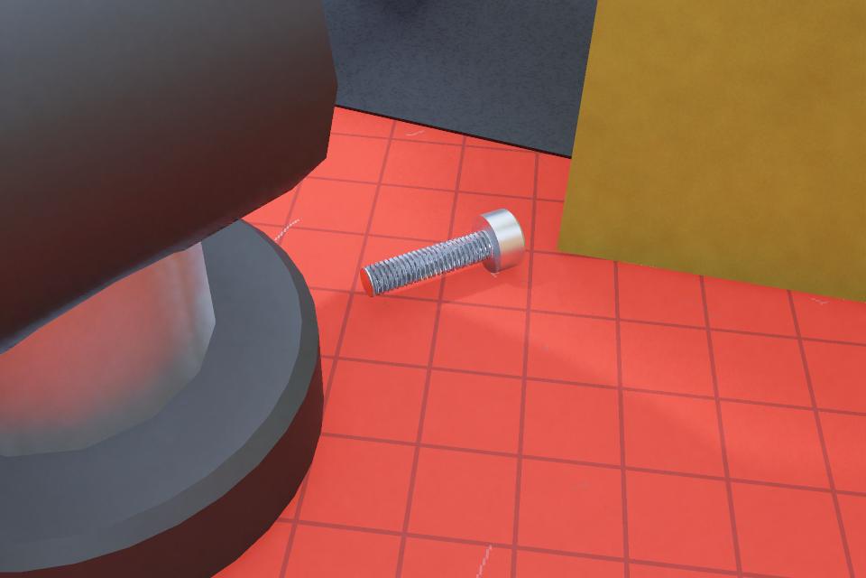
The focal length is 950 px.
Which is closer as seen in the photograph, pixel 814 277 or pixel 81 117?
pixel 81 117

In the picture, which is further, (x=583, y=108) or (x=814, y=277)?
(x=814, y=277)

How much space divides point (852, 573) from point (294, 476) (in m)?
0.139

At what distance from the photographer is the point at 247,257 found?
0.838ft

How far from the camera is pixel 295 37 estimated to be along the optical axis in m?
0.177

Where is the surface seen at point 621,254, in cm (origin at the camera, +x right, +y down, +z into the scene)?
(6.1, -1.1, 30.7)

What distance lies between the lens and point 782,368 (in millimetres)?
280

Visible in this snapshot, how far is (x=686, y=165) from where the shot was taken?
0.914 ft

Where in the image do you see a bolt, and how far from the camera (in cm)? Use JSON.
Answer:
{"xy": [482, 247], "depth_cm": 29.6}

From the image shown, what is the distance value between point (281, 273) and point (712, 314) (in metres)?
0.135

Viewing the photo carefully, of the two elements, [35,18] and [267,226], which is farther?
[267,226]

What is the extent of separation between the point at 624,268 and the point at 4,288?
0.202 m

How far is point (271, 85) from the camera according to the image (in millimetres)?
177

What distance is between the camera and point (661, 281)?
305 mm

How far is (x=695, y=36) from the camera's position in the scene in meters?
0.251

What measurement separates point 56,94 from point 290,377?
0.318 feet

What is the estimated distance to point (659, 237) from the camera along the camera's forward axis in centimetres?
29.9

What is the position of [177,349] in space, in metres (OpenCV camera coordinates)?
(-0.058, 0.014, 0.214)
